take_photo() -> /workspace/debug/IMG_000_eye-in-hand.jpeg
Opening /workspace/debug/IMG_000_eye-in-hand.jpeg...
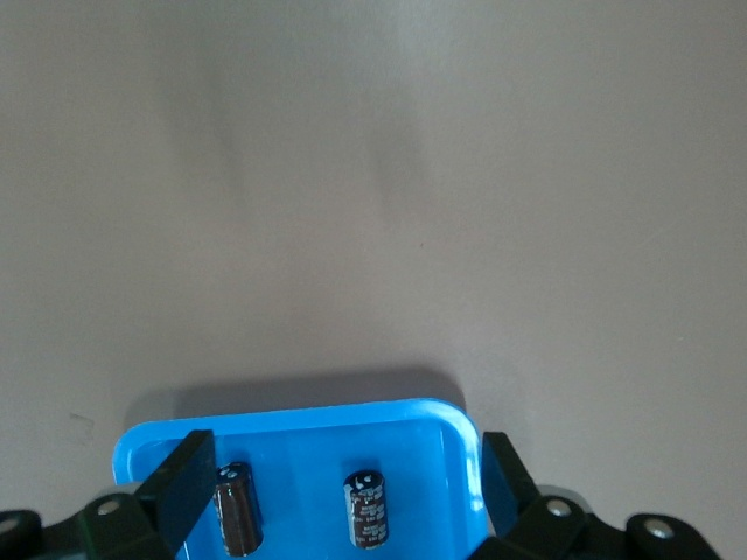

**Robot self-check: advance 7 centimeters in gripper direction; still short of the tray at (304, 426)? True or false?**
true

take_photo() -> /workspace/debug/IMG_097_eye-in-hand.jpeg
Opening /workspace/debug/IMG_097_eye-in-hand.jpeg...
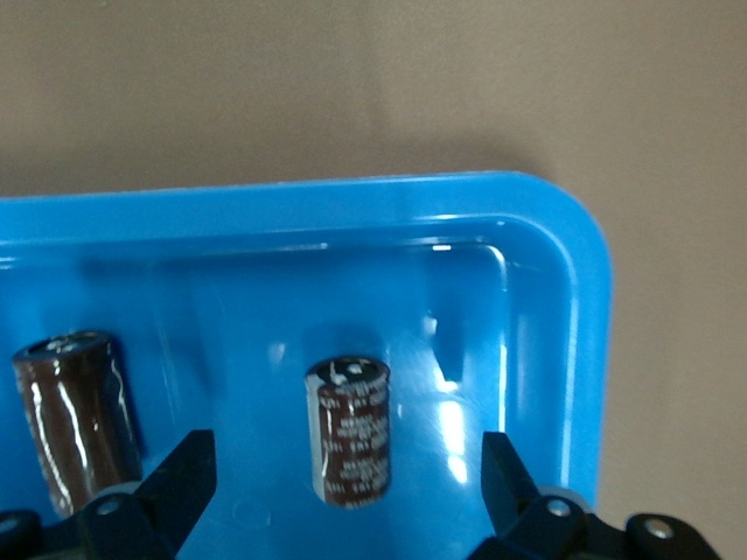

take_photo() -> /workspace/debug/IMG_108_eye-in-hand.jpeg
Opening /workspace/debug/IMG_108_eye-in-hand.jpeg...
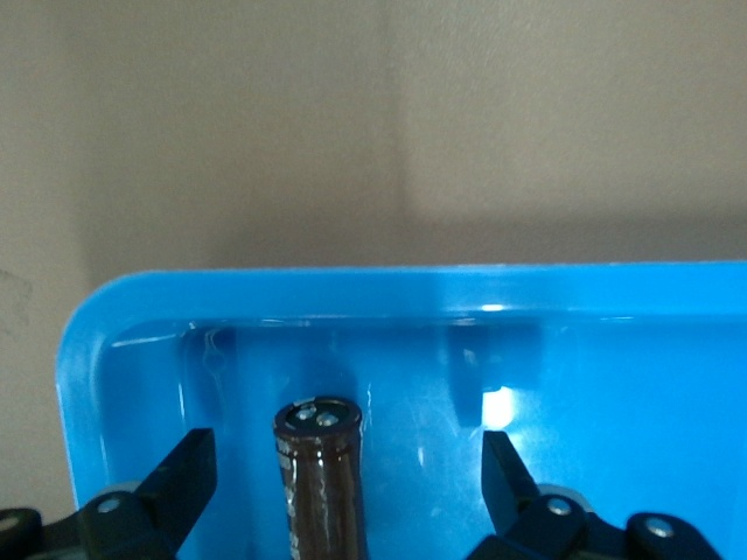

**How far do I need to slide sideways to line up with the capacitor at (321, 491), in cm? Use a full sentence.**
For the fingers to line up with the capacitor at (321, 491), the hand should shift 0.7 centimeters left.

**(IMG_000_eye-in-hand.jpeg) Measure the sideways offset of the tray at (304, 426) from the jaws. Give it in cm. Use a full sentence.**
Seen from the wrist camera, the tray at (304, 426) is offset from the fingertips by 4.0 centimeters left.

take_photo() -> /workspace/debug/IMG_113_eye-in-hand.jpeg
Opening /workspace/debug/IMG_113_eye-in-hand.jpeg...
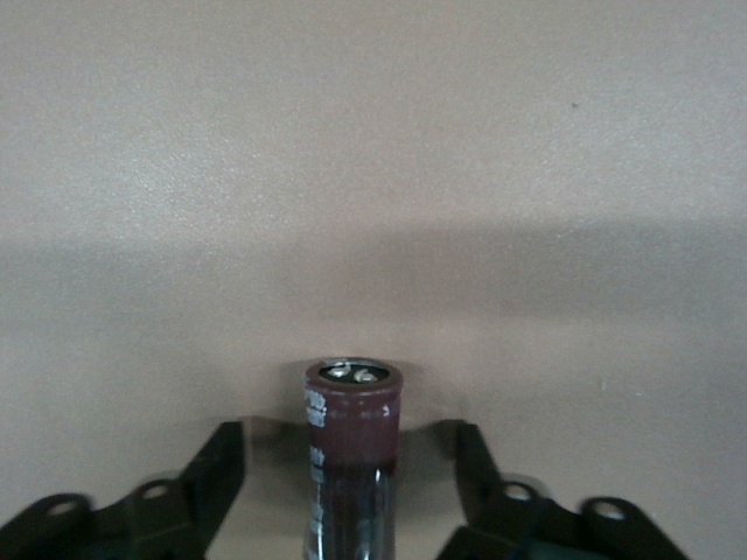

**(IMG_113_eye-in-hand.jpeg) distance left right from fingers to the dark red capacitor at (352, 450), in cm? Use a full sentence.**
The horizontal offset in the image from the tool tip to the dark red capacitor at (352, 450) is 0.4 centimeters right.

